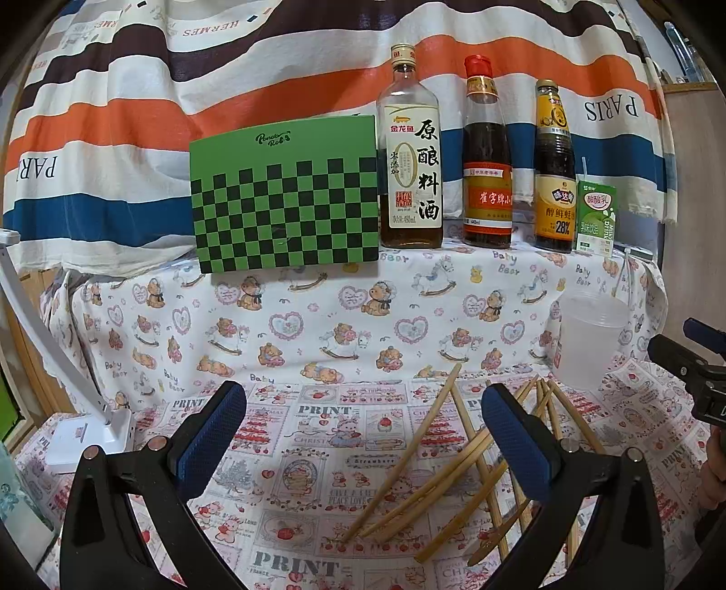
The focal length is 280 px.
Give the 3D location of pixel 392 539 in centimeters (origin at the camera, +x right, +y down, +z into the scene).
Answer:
(2.0, 15.1, 12.9)

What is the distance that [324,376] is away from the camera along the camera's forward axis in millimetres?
310

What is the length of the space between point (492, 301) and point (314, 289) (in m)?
0.194

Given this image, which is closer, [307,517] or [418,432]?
[307,517]

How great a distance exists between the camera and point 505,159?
26.3cm

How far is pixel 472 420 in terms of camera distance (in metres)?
0.236

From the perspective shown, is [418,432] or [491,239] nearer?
[418,432]

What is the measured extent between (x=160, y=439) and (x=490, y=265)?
0.303m

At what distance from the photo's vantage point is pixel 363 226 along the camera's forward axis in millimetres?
234

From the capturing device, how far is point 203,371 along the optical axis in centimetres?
29.3

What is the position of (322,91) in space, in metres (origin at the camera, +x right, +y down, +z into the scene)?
(-0.050, -0.274, 0.283)

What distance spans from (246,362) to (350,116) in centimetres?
27.4

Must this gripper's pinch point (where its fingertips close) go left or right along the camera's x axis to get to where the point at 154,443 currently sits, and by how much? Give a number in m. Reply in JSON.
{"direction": "left", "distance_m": 0.064}

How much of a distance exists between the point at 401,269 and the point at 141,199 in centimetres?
32.0

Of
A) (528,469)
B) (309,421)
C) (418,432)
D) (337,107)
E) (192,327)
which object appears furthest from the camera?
(337,107)

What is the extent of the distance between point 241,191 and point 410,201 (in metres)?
0.169

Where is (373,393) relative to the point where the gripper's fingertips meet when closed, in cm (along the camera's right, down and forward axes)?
(1.3, 6.3, 16.0)

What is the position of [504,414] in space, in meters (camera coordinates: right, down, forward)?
(0.050, 0.039, 0.083)

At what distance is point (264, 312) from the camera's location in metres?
0.276

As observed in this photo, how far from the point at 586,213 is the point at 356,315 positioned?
363 millimetres

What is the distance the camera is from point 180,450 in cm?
6.0

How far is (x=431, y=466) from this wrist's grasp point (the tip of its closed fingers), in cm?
12.6

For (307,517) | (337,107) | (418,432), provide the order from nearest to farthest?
(307,517) < (418,432) < (337,107)

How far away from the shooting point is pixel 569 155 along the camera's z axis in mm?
245

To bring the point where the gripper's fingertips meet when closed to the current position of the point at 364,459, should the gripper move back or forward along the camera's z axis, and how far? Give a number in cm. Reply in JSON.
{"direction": "forward", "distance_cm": 7.3}

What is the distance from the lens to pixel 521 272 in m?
0.277
